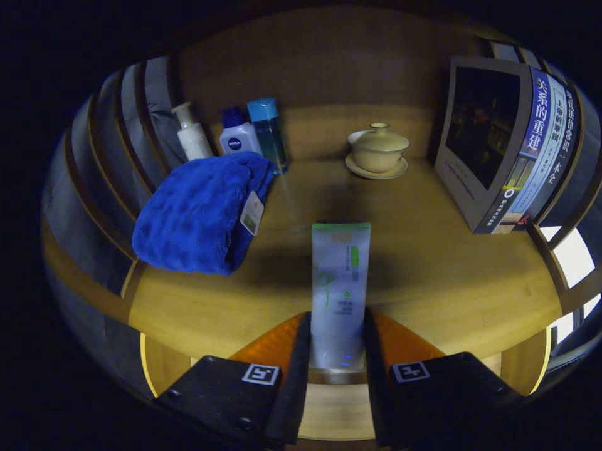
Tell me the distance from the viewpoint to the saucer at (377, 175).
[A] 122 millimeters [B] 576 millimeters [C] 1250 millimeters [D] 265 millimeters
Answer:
[D] 265 millimeters
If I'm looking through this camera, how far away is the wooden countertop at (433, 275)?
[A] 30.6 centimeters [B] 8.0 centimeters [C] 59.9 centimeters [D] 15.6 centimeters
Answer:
[D] 15.6 centimeters
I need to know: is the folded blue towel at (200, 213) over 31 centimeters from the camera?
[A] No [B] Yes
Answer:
[A] No
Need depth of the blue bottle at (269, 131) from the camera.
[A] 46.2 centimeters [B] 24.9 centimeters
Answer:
[B] 24.9 centimeters
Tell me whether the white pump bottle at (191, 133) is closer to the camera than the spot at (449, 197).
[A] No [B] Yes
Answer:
[A] No
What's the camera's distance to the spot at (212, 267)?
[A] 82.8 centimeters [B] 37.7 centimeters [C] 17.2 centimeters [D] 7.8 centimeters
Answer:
[C] 17.2 centimeters
